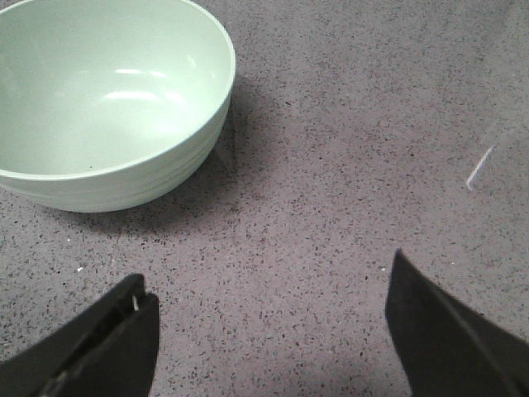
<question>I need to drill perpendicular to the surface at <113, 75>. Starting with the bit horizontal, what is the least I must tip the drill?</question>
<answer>42°</answer>
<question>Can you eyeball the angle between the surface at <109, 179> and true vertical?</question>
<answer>10°</answer>
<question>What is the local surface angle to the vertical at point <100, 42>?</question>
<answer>22°</answer>
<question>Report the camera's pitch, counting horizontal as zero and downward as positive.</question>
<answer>57°</answer>
